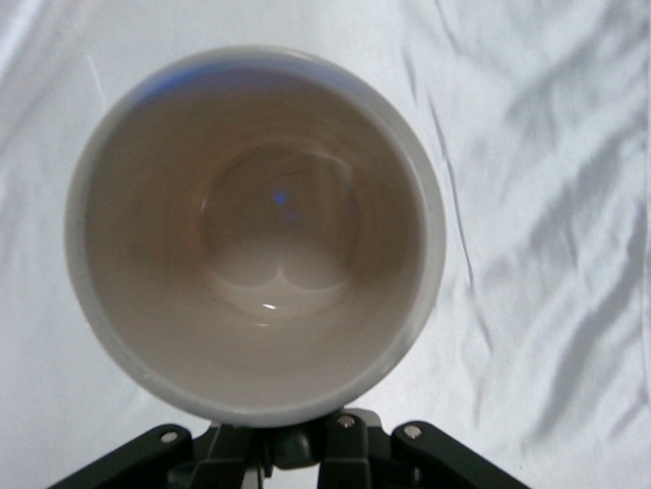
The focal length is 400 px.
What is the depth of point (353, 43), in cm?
27.8
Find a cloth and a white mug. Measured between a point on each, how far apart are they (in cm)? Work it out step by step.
Cloth: pixel (521, 94), depth ≈ 27.8 cm
White mug: pixel (256, 223), depth ≈ 18.0 cm
Gap in the image plane ≈ 19.6 cm
Depth gap = 27.8 - 18.0 = 9.8 cm
Distance = √(gap in the image plane² + depth gap²) = √(19.6² + 9.8²) = 21.9 cm
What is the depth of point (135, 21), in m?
0.280
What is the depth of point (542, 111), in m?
0.279
